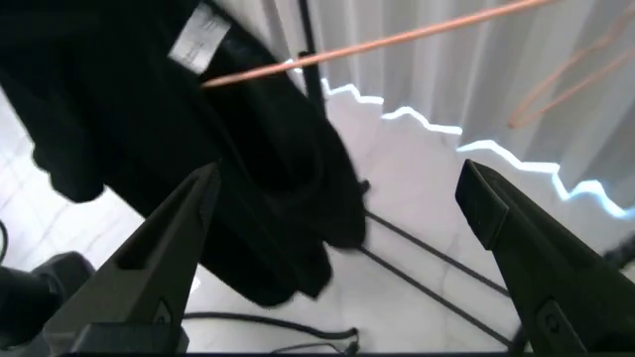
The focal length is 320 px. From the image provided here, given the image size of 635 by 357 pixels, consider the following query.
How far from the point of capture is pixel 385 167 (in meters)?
1.412

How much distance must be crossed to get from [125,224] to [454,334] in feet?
4.642

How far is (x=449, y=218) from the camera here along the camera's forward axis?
3.993 ft

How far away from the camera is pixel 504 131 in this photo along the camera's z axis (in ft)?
4.145

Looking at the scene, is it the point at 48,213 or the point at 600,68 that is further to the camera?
the point at 48,213

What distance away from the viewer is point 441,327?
3.317ft

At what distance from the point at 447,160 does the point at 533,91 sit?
15.68 inches

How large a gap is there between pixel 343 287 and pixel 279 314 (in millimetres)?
247

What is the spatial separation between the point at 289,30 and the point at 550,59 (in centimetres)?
122.9

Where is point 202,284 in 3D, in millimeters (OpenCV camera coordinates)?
(-436, 403, 1240)

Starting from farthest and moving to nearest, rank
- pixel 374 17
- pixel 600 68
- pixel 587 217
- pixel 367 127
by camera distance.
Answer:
1. pixel 367 127
2. pixel 374 17
3. pixel 587 217
4. pixel 600 68

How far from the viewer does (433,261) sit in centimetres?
113.5

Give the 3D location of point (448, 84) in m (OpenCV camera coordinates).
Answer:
(0.538, -0.385, 1.298)

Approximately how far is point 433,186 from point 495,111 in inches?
14.62

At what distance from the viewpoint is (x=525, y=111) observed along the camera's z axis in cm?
114.2

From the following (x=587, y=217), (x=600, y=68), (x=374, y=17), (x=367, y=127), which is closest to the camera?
(x=600, y=68)

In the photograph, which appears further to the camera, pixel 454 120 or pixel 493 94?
pixel 454 120

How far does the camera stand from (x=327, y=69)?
1700 millimetres

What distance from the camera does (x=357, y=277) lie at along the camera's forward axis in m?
1.154

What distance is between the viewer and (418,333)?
3.327 ft

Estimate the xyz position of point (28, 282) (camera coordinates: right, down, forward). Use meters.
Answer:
(-0.375, 0.133, 0.415)

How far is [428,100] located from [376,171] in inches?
15.22

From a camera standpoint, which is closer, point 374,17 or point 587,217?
point 587,217
